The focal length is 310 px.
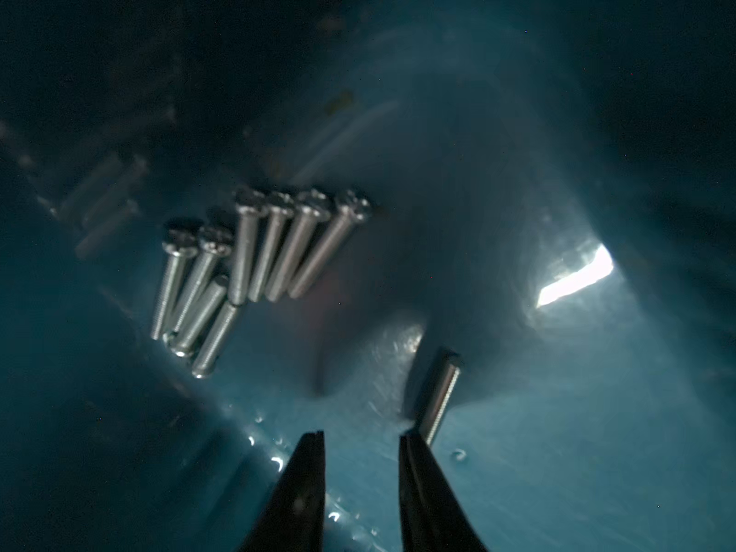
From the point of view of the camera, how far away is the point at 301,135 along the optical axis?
0.070 meters

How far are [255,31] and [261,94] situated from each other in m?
0.010

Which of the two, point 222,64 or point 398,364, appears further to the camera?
point 398,364

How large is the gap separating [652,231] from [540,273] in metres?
0.022

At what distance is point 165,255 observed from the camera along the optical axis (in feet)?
0.314

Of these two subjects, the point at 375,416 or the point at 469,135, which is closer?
the point at 469,135

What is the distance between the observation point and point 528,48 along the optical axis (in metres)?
0.053

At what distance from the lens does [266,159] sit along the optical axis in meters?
0.075

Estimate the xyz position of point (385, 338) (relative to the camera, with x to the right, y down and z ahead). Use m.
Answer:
(0.005, 0.018, 0.096)

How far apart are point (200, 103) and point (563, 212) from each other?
0.084m

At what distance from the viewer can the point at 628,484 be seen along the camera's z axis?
0.322 ft

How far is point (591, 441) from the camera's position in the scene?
9.4cm

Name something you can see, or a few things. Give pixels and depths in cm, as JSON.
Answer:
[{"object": "tray", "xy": [562, 453], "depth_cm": 10.0}, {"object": "stray screw", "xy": [441, 396], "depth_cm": 10.0}]

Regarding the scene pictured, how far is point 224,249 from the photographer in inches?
3.53

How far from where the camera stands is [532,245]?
72 mm

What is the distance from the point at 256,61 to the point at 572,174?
6.7cm

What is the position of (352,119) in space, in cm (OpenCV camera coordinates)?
(-0.3, -3.1, 6.5)

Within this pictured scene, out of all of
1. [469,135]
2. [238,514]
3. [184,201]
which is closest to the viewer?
[469,135]
